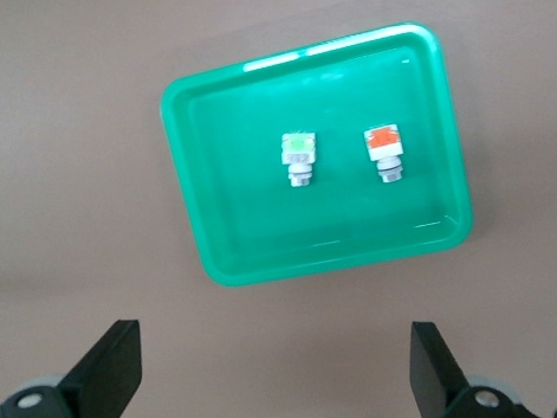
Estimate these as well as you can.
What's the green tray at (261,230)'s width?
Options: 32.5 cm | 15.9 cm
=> 32.5 cm
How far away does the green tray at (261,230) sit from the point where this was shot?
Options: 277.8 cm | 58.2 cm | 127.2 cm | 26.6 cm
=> 58.2 cm
